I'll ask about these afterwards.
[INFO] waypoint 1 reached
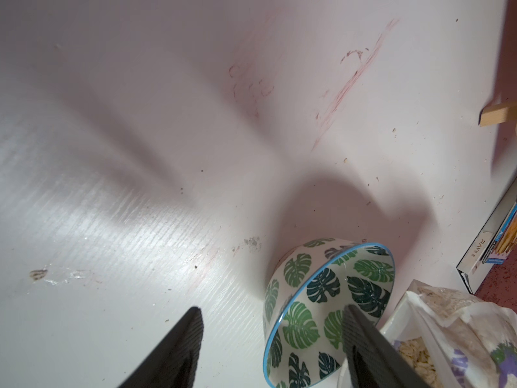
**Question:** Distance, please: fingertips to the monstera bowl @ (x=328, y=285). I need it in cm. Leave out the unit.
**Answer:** 13.2

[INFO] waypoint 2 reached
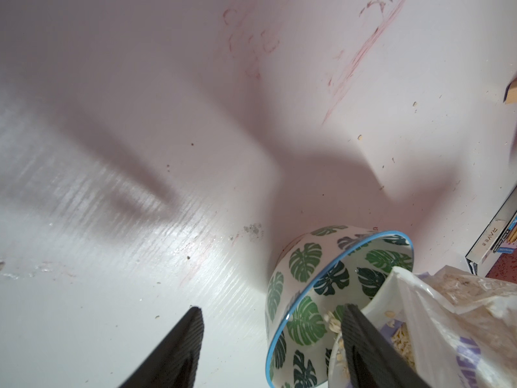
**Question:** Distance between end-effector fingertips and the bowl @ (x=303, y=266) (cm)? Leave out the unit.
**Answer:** 3.3

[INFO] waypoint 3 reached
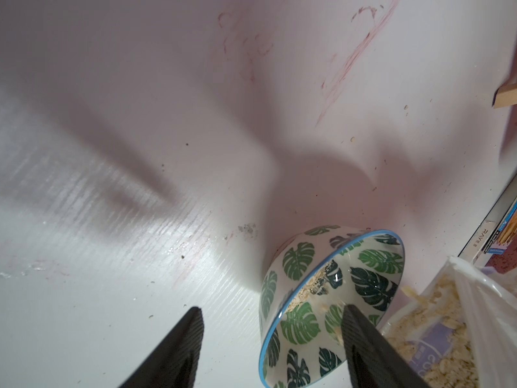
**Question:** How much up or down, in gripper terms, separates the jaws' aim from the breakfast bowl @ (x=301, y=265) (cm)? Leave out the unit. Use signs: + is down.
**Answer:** -0.1

